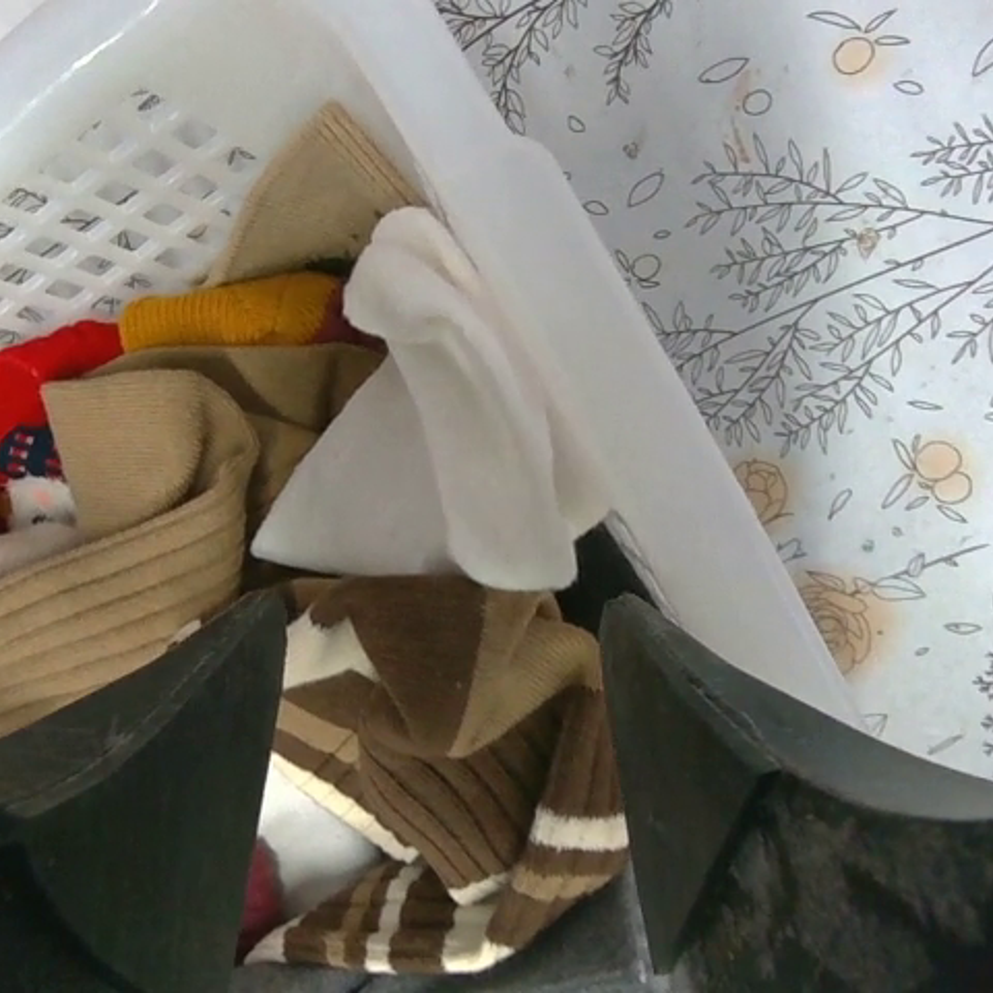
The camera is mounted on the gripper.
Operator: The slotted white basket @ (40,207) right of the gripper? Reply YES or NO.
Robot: NO.
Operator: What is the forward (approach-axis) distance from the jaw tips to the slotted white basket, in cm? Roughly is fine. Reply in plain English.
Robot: Around 7 cm forward.
